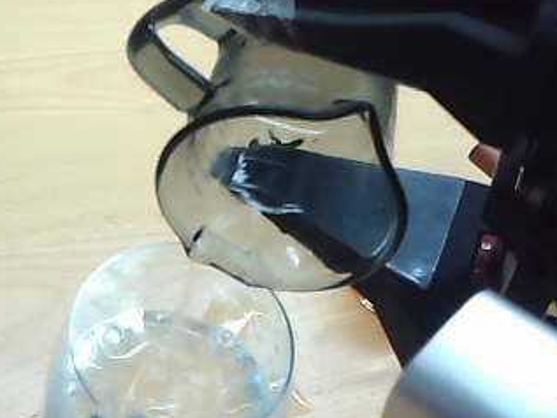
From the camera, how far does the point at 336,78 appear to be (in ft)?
0.579

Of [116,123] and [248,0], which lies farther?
[116,123]

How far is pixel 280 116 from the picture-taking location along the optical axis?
0.579ft

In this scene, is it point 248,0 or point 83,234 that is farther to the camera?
point 83,234

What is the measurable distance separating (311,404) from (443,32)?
32.4 centimetres

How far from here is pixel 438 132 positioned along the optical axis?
627 mm

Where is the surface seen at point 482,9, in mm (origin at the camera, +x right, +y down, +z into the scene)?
(44, -44, 178)

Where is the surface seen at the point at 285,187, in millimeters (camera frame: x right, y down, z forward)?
(2, -6, 202)

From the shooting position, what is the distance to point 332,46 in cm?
17.5

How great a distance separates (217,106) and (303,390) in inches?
12.05

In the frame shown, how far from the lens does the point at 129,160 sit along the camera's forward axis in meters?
0.538

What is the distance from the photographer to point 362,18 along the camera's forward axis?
0.171m

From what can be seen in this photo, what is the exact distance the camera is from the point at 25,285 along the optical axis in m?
0.457

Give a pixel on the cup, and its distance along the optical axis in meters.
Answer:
[271,185], 0.203 meters

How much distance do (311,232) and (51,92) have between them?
41.1 cm

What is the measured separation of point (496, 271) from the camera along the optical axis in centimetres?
20.6

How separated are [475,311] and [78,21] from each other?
55.9cm

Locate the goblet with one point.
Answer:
(174,376)

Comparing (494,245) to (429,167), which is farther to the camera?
(429,167)
